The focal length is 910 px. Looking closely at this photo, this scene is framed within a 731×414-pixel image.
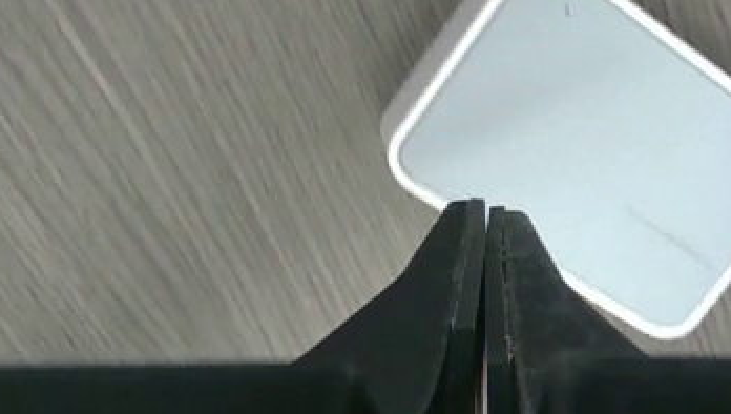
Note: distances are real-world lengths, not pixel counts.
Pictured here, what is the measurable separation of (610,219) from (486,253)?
0.405 ft

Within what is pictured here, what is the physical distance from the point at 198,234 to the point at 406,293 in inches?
5.96

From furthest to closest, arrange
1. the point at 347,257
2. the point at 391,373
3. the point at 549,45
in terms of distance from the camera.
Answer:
the point at 347,257 → the point at 549,45 → the point at 391,373

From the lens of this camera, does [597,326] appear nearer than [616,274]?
Yes

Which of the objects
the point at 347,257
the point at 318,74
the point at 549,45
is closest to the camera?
the point at 549,45

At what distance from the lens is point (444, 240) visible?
128 millimetres

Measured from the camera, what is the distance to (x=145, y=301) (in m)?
0.257

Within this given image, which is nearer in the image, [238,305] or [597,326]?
[597,326]

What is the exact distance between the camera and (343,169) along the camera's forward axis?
24.7 centimetres

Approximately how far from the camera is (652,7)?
23.5 centimetres

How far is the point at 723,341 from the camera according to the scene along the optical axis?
0.277 meters

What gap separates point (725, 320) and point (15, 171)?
0.677 feet

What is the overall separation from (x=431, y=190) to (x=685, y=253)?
0.073 m

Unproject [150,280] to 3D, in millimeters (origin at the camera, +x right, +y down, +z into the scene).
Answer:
(-56, 19, 255)

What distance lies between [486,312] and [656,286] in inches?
6.18

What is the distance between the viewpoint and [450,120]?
222 millimetres

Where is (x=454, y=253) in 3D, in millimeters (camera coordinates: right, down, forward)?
(12, 6, 121)

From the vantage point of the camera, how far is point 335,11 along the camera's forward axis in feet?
0.758

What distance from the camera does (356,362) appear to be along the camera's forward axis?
0.282ft

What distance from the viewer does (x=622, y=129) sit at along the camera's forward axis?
0.225 m

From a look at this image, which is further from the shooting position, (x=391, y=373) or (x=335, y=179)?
(x=335, y=179)

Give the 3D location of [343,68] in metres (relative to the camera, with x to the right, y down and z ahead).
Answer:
(-0.005, -0.036, 0.236)

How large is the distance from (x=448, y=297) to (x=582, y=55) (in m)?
0.129
